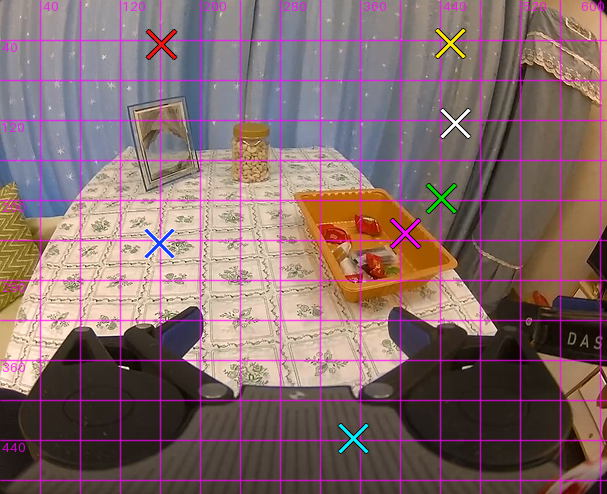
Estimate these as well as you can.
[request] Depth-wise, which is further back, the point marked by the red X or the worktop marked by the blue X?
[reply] the point marked by the red X
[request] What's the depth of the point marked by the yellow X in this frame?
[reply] around 85.0 centimeters
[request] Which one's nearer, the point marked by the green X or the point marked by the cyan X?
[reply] the point marked by the cyan X
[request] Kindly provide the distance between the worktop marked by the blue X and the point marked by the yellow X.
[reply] around 129.0 centimeters
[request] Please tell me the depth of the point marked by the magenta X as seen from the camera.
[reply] around 52.4 centimeters
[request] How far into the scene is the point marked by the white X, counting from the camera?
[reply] around 113.2 centimeters
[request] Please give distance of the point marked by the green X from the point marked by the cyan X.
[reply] around 152.8 centimeters
